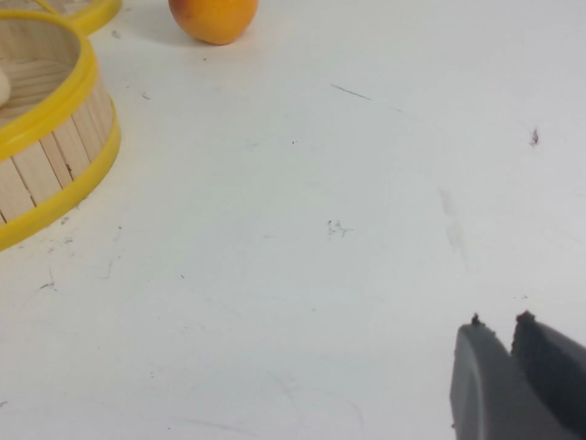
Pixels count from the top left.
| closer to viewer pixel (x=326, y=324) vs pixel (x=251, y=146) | pixel (x=326, y=324) |
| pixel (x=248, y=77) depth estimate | 460 millimetres |
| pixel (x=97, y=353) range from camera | 265 millimetres |
